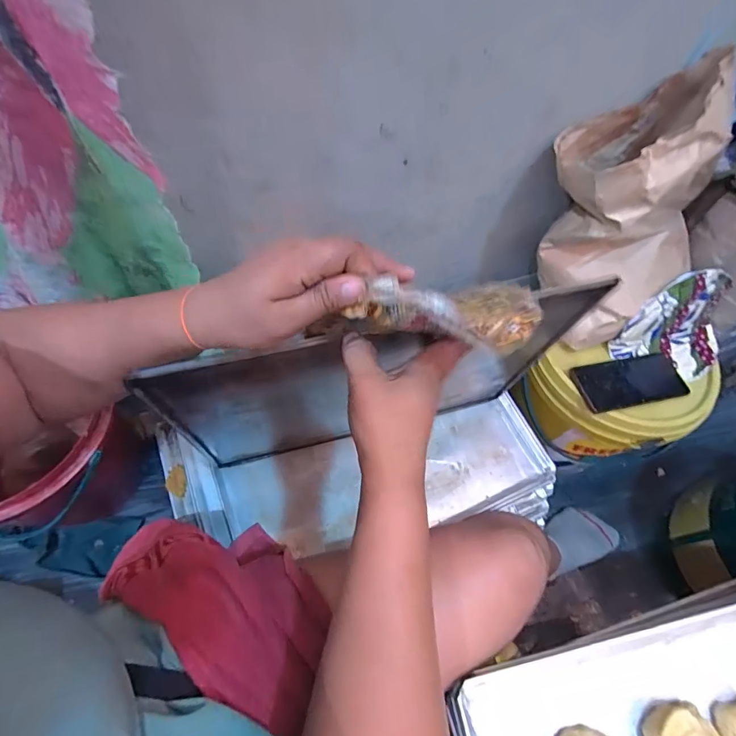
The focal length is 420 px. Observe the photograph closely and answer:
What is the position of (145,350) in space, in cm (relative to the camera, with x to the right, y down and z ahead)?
(-16.1, -1.2, 30.6)

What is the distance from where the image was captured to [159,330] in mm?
290

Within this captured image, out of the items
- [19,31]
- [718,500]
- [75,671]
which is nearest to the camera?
[75,671]

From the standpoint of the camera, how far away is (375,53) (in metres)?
0.338

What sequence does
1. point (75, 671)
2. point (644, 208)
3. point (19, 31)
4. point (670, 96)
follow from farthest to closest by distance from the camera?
point (670, 96) → point (644, 208) → point (19, 31) → point (75, 671)

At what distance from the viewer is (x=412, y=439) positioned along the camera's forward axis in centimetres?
27.4

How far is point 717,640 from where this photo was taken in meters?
0.389

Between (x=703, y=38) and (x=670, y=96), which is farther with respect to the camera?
(x=670, y=96)

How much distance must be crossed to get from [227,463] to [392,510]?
0.409m

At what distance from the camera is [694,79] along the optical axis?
494mm

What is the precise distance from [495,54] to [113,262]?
427mm

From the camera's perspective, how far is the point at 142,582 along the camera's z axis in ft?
1.307

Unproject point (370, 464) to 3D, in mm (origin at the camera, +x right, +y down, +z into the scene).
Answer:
(2, 62, 274)

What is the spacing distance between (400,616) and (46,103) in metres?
0.414

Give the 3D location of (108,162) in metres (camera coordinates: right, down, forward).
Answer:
(-0.209, -0.165, 0.341)

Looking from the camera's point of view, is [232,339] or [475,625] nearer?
[232,339]

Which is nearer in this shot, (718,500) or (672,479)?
(718,500)

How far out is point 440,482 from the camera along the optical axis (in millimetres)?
636

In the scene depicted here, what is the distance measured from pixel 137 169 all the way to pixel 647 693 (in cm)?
61.7

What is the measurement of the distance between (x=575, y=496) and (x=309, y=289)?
80.3 centimetres

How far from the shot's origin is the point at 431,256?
0.630m

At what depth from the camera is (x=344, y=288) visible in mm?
266

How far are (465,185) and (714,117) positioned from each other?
25.6cm
